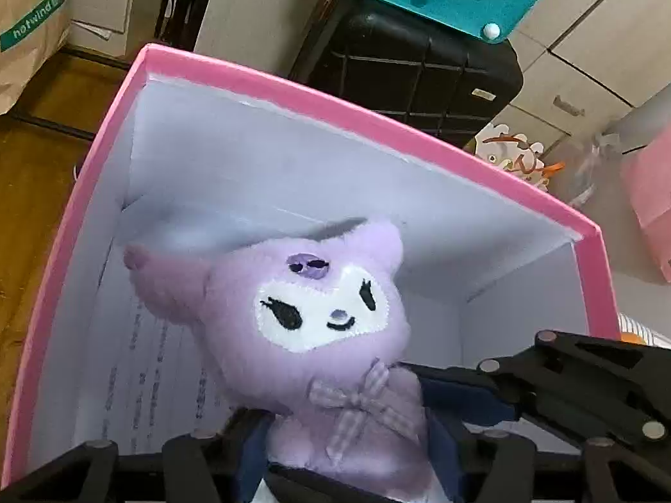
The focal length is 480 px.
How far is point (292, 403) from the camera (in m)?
0.135
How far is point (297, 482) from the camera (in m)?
0.125
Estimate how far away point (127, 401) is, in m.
0.183
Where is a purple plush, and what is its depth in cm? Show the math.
Pixel: (301, 327)
Opposite edges: (265, 241), (288, 465)
Span in pixels = sqrt((288 - 265)^2 + (465 - 241)^2) = 225 px
Real span: about 6.9 cm
Distance from the camera = focal length * real span / span in pixels = 480 * 6.9 / 225 = 14.7 cm
